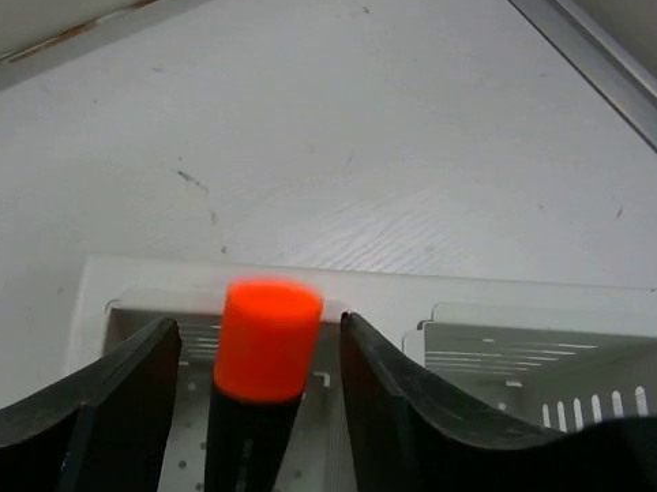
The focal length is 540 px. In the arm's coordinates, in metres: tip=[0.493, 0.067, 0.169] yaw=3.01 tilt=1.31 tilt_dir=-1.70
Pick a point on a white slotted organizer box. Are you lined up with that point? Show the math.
White slotted organizer box: pixel (564, 356)
Spot straight below the gripper: (259, 327)
Error right in the image ≈ 0.097 m
Error up in the image ≈ -0.002 m
Image right, in the arm's axes = (cos(yaw), sin(yaw)) = (cos(3.01), sin(3.01)) = (-0.991, 0.131)
Image up, in the arm's axes = (-sin(yaw), cos(yaw)) = (-0.131, -0.991)
Move = error right × image right + error up × image up = 0.097 × (-0.991, 0.131) + (-0.002) × (-0.131, -0.991) = (-0.096, 0.015) m
Target = tip + move = (0.493, 0.067) + (-0.096, 0.015) = (0.397, 0.082) m
Distance to move = √((-0.096)² + 0.015²) = 0.097 m
Lined up (within 0.02 m)? 0.097 ≥ 0.02, so no
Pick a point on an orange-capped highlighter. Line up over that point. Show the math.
Orange-capped highlighter: pixel (270, 322)
Spot straight below the gripper: (259, 327)
Error right in the image ≈ 0.004 m
Error up in the image ≈ -0.005 m
Image right, in the arm's axes = (cos(yaw), sin(yaw)) = (cos(3.01), sin(3.01)) = (-0.991, 0.131)
Image up, in the arm's axes = (-sin(yaw), cos(yaw)) = (-0.131, -0.991)
Move = error right × image right + error up × image up = 0.004 × (-0.991, 0.131) + (-0.005) × (-0.131, -0.991) = (-0.003, 0.005) m
Target = tip + move = (0.493, 0.067) + (-0.003, 0.005) = (0.490, 0.072) m
Distance to move = √((-0.003)² + 0.005²) = 0.006 m
Lined up already (within 0.02 m)? 0.006 < 0.02, so yes
